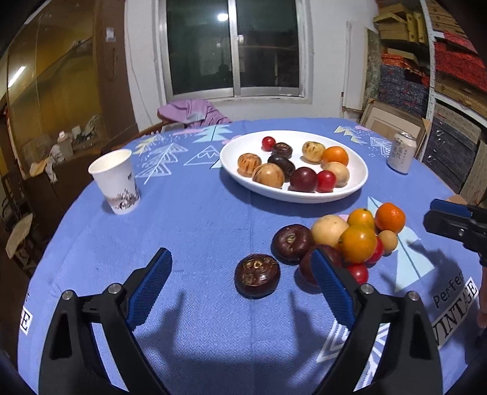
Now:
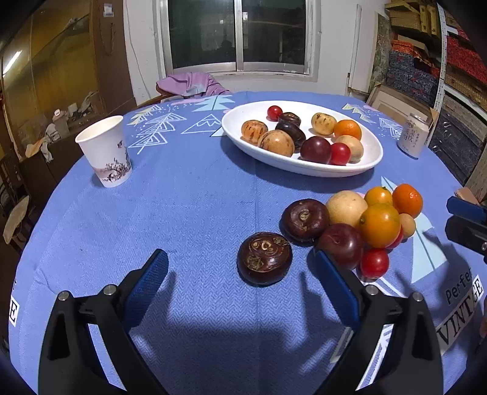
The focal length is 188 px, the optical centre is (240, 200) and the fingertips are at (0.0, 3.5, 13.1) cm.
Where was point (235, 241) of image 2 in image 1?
[232, 262]
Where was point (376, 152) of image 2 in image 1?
[361, 175]
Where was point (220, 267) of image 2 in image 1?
[221, 283]
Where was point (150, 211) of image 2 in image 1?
[159, 237]
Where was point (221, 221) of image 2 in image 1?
[221, 245]
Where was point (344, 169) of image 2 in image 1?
[329, 195]
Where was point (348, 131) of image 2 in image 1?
[335, 158]
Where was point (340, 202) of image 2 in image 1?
[323, 225]
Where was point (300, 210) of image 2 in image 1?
[288, 234]
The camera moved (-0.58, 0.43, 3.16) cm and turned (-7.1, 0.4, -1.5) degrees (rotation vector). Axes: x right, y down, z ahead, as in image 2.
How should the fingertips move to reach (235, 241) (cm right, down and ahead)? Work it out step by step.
Same point in image 1: (232, 262)
Lens distortion: small
Corrected for the turn = (232, 262) rotated by (7.1, -0.4, 1.5) degrees = (230, 237)
Parallax in x = 230 − 235 = -5 px, too small to triangulate
Depth ≈ 15.8 cm
Right of the camera = (x − centre x) × depth / focal length = (235 − 240) × 15.8 / 188 = -0.4 cm
Down from the camera = (y − centre y) × depth / focal length = (241 − 200) × 15.8 / 188 = 3.4 cm
From the fingertips = (right, down, depth) − fingertips = (-0.4, 3.4, 15.8) − (0.0, 3.5, 13.1) = (-0.4, -0.1, 2.7) cm
Between the fingers? no
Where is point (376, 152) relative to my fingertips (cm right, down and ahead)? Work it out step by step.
Same point in image 1: (361, 175)
Lens distortion: too large to triangulate
Depth ≈ 21.4 cm
Right of the camera ≈ 19.8 cm
Down from the camera ≈ -7.0 cm
From the fingertips = (right, down, depth) − fingertips = (19.8, -7.0, 21.4) − (0.0, 3.5, 13.1) = (19.8, -10.5, 8.3) cm
Between the fingers? no
